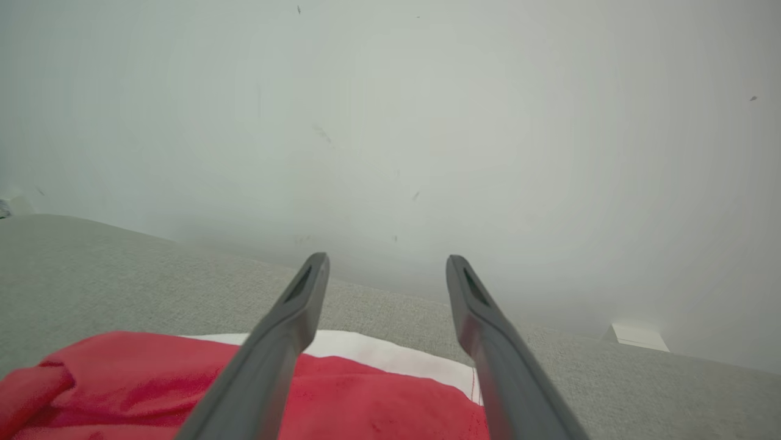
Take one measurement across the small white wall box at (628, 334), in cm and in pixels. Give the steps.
True size ~ 9.4 cm
Edges: (608, 331), (663, 341)
Size in the image = sqrt((663 - 608)**2 + (341 - 331)**2) = 56 px
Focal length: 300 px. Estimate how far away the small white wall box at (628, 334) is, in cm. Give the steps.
Distance from the camera = focal length * true size / size in the image = 300 * 9.4 / 56 = 50.4 cm
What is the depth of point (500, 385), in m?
0.063
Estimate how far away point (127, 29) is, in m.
0.450
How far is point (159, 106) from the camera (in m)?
0.509
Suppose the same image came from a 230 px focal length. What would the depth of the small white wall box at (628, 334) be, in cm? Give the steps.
Distance from the camera = focal length * true size / size in the image = 230 * 9.4 / 56 = 38.6 cm
